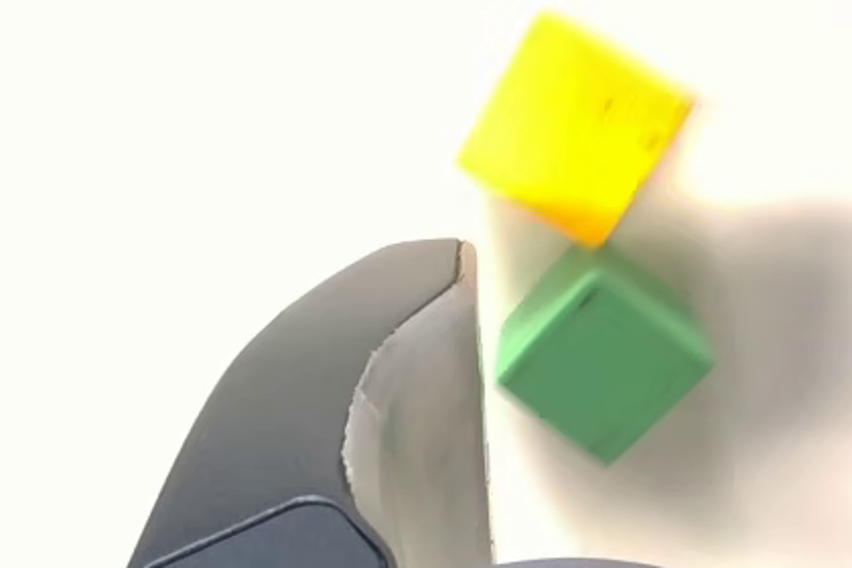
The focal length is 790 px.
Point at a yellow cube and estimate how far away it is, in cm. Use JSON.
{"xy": [581, 122], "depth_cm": 17.8}
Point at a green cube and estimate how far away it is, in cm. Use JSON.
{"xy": [603, 349], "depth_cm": 19.9}
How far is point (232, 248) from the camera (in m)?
0.24
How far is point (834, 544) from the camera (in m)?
0.26
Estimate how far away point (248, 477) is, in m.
0.08
